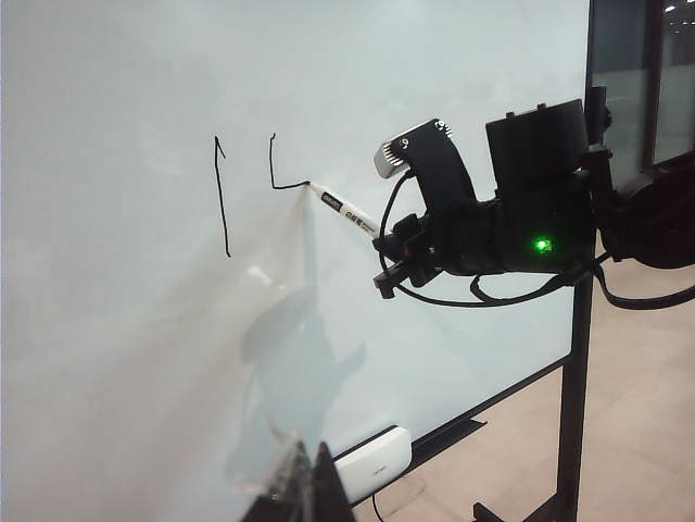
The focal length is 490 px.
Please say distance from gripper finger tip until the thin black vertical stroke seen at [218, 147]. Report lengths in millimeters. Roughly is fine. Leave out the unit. 428
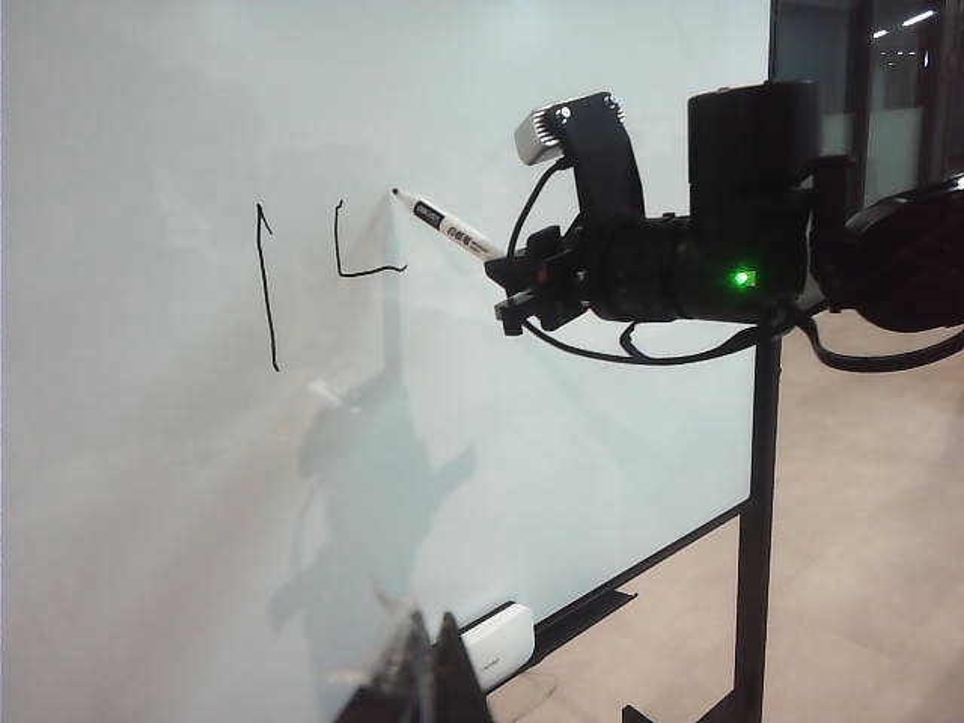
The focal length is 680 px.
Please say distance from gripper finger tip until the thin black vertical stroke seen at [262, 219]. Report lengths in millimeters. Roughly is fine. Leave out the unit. 432
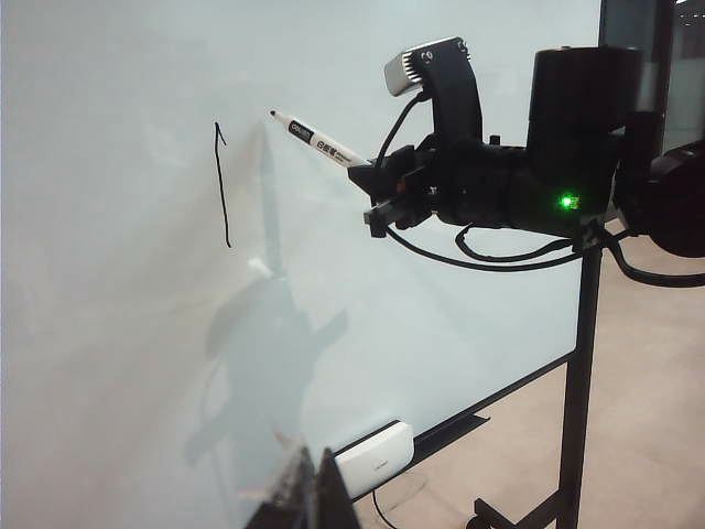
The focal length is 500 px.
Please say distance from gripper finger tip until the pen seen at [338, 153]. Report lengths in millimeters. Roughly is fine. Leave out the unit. 384
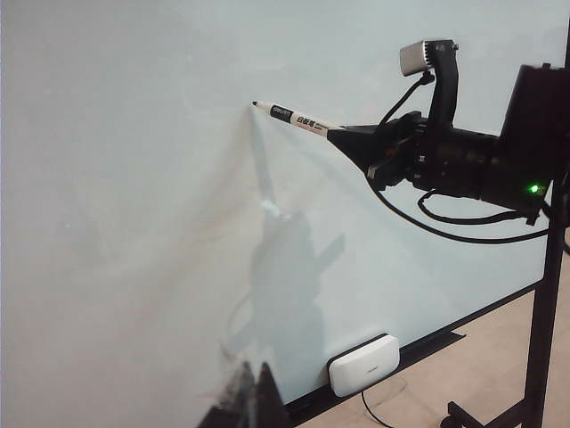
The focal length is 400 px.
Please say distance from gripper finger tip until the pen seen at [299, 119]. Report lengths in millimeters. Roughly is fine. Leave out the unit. 373
